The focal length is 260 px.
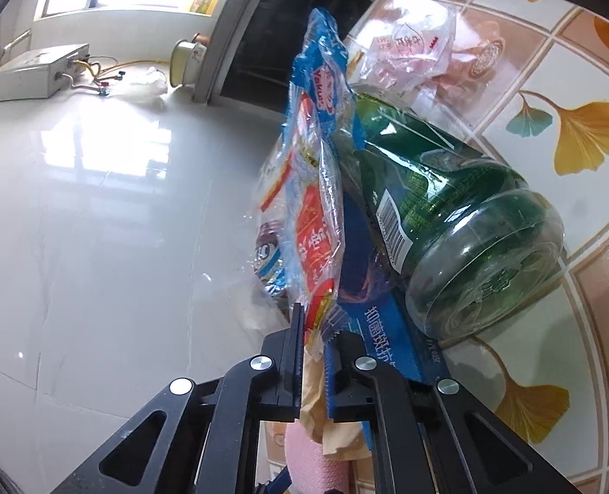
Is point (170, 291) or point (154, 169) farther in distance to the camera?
point (154, 169)

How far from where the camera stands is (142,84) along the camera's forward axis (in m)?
0.783

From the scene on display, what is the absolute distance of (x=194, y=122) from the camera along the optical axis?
2.774 feet

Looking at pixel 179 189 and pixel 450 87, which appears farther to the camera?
pixel 179 189

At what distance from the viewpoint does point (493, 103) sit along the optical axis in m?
0.133

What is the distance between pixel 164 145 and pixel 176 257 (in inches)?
17.16

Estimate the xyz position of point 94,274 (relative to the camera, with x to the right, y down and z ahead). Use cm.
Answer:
(-40.4, 5.1, 38.7)

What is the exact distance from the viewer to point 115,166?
56.4 cm

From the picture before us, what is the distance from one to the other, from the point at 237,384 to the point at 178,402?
0.78 inches

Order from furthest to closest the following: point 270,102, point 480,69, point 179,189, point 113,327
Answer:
point 270,102 > point 179,189 > point 113,327 > point 480,69

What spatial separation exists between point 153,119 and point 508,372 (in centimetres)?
108.6

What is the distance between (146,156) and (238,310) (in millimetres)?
534

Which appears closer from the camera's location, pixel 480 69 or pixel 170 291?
pixel 480 69

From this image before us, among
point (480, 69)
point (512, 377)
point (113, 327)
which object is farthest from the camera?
point (113, 327)

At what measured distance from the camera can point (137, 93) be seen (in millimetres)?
794

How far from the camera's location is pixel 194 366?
0.380 meters

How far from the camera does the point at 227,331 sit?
1.463 ft

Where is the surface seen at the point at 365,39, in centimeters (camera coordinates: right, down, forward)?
(9.0, -32.2, 30.8)

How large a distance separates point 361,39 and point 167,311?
56.6cm

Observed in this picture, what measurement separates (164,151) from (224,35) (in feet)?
1.877

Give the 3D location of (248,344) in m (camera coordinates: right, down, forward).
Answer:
(-0.102, 0.176, 0.447)

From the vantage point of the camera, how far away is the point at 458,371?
0.452 ft

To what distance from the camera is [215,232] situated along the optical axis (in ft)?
1.897
